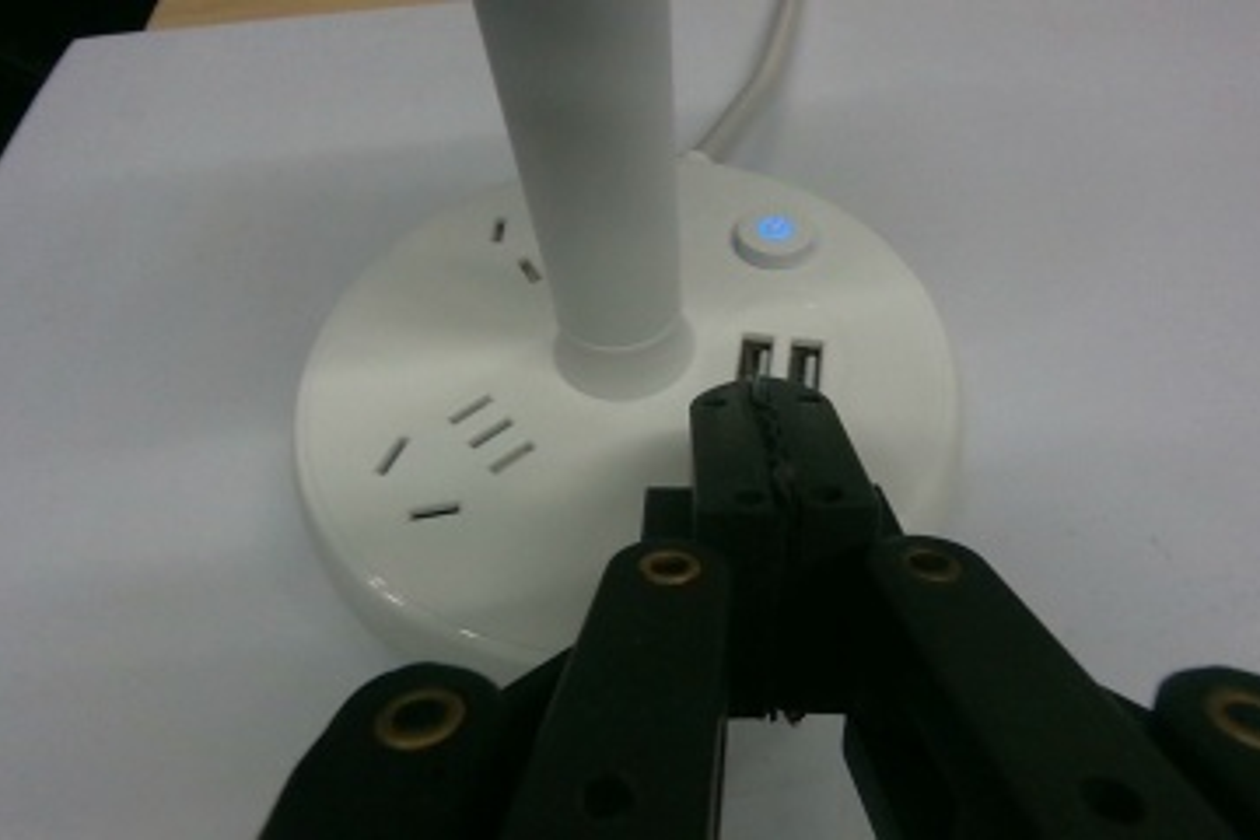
What gripper opening do I need for the small round button? Reply in plain English.
Answer:
Probably around 0.015 meters.
